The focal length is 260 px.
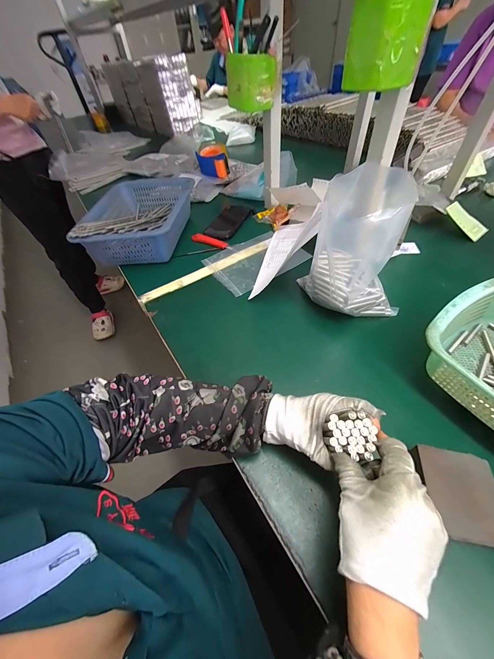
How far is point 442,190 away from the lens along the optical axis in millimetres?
677

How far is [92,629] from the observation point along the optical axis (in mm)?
170

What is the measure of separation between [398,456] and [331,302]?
263mm

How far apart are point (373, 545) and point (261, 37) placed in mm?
750

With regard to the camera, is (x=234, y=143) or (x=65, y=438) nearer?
(x=65, y=438)

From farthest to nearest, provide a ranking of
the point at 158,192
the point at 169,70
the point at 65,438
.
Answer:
the point at 169,70 > the point at 158,192 > the point at 65,438

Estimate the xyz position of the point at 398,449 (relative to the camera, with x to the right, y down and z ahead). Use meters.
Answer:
(0.130, 0.103, 0.226)

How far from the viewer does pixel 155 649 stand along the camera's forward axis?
18.0 centimetres

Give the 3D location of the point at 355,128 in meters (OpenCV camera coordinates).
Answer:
(0.329, -0.608, 0.793)

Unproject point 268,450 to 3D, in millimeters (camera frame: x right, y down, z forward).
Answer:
(27, 153, 331)

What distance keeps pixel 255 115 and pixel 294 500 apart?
5.853 feet

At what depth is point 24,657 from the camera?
0.447 feet

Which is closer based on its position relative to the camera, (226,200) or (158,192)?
(158,192)

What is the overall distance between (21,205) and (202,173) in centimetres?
104.8

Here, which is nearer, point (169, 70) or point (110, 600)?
point (110, 600)

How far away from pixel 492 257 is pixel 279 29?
63.0cm

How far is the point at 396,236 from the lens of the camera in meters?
0.334

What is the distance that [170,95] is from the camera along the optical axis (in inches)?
54.14

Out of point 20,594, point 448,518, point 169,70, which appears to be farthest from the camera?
point 169,70

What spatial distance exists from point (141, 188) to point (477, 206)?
95.7 centimetres

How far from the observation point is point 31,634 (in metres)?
0.143

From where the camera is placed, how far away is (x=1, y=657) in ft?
0.429

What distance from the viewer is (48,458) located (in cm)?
21.3
